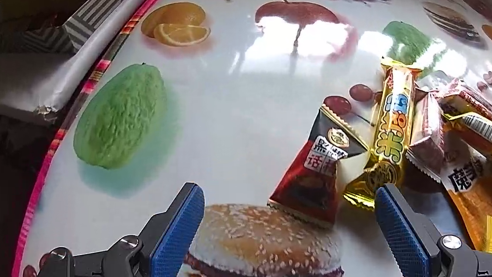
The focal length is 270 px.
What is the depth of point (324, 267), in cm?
12.5
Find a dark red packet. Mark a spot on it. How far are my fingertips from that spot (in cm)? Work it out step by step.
Where the fingertips would meet: at (286, 187), depth ~ 13.1 cm
Dark red packet: at (304, 191), depth ~ 13.9 cm
Ahead = object depth - fingertip depth = 13.9 - 13.1 = 0.8 cm
Right of the fingertips ~ 1.0 cm
Down from the fingertips ~ 0.5 cm
Distance = sqrt(ahead**2 + right**2 + down**2) = sqrt(0.8**2 + 1.0**2 + 0.5**2) = 1.4 cm
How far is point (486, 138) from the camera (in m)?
0.147
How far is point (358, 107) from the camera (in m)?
0.193
